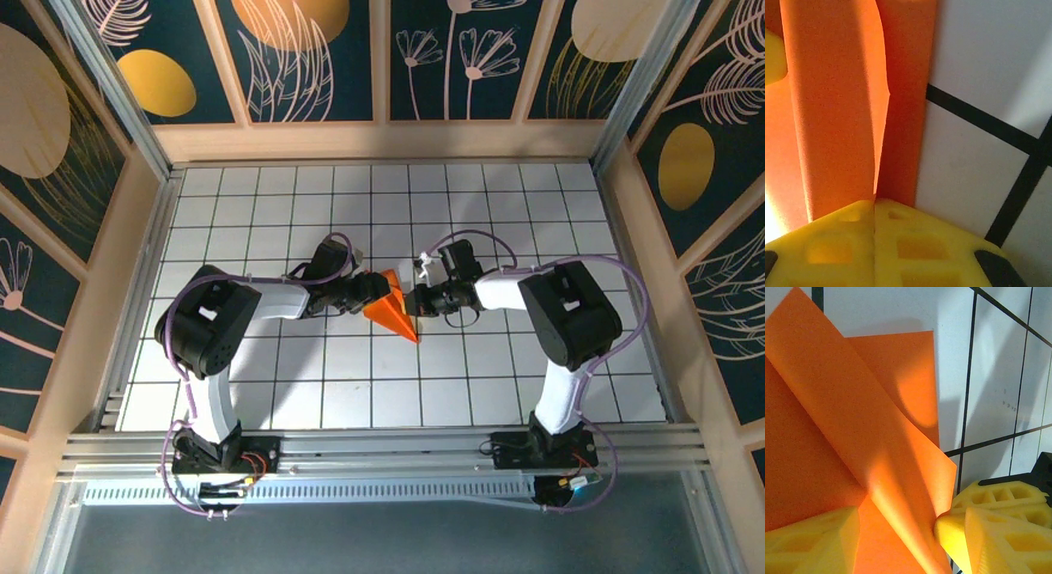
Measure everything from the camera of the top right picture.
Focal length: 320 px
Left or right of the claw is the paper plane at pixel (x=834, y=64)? Left.
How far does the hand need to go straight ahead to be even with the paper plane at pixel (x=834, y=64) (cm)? 2.6 cm.
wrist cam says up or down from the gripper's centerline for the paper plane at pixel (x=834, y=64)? Up.
